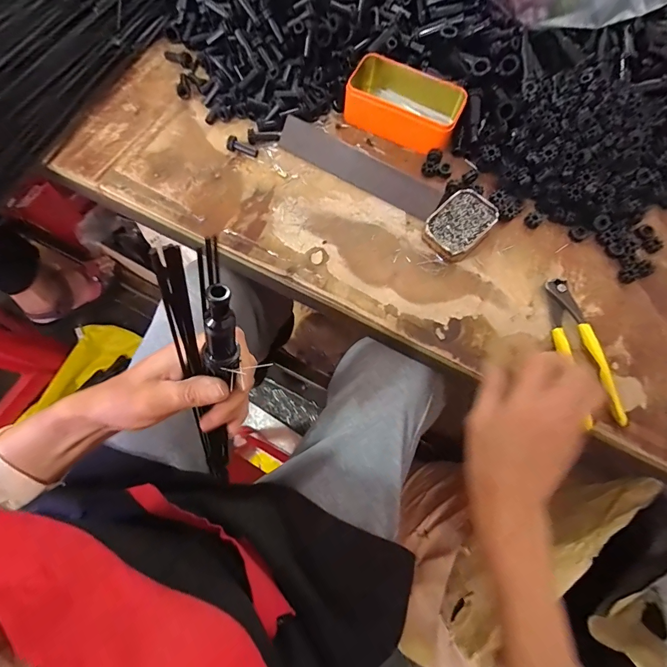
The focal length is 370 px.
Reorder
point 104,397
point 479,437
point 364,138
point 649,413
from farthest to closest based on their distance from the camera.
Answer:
1. point 364,138
2. point 649,413
3. point 479,437
4. point 104,397

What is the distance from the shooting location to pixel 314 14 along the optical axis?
468 millimetres

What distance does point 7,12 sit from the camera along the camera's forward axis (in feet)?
1.46

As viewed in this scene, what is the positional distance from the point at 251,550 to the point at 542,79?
2.213 feet

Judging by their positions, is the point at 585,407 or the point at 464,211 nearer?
the point at 585,407

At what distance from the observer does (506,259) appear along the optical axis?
444 mm

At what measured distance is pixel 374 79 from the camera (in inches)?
19.68

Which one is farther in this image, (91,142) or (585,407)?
(91,142)

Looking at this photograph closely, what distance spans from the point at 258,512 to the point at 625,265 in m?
0.53

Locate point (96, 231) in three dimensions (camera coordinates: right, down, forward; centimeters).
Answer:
(-64.6, -27.8, 101.0)

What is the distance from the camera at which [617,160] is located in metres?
0.44

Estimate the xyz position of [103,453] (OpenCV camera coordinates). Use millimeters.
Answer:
(-273, 142, 439)

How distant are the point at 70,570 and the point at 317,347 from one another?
3.022 feet

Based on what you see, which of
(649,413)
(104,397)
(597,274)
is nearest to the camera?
(104,397)

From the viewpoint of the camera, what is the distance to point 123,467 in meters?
0.44

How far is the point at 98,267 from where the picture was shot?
0.99 metres

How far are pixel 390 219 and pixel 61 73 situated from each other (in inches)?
17.47

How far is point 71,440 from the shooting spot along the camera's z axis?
30.4cm

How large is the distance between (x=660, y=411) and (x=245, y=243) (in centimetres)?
48.6

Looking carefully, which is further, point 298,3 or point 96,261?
point 96,261

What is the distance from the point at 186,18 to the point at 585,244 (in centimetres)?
59.7

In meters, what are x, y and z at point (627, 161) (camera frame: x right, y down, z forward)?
(0.353, -0.206, 0.446)

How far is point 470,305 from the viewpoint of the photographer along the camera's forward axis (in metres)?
0.42
